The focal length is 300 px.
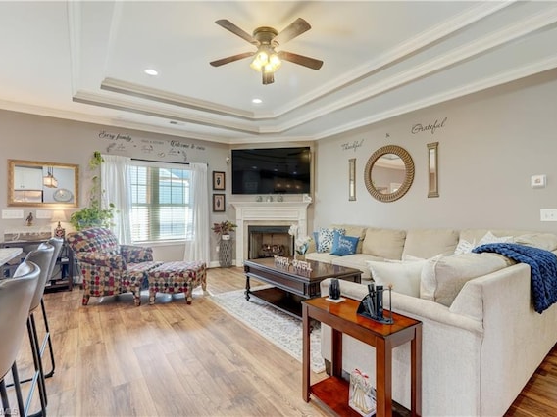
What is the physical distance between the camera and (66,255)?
14.6 ft

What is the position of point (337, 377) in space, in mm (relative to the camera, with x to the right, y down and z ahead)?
(397, 1122, 1968)

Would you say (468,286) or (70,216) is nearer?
(468,286)

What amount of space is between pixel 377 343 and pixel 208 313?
2.47m

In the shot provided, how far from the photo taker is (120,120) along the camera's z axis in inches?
198

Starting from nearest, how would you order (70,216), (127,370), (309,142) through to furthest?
(127,370)
(70,216)
(309,142)

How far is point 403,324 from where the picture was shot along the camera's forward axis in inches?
57.7

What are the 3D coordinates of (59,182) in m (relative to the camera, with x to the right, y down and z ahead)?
(-3.29, -0.39, 4.62)

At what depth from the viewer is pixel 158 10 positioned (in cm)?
248

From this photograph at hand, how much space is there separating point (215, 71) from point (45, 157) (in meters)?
3.01

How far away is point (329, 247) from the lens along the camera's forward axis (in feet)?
15.4

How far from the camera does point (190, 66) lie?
11.2 ft

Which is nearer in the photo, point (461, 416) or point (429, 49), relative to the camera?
point (461, 416)

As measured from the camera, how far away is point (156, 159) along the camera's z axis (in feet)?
17.9

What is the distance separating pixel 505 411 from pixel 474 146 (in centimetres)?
290

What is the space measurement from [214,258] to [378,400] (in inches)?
199

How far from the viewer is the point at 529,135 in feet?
10.0

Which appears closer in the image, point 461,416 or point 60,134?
point 461,416

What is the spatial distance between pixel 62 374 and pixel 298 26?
3.09 metres

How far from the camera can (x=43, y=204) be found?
14.8 feet

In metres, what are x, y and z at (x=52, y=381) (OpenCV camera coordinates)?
(-1.55, 1.19, 2.11)

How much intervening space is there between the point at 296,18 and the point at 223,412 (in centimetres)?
298

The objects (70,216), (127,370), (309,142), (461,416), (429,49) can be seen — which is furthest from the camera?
(309,142)
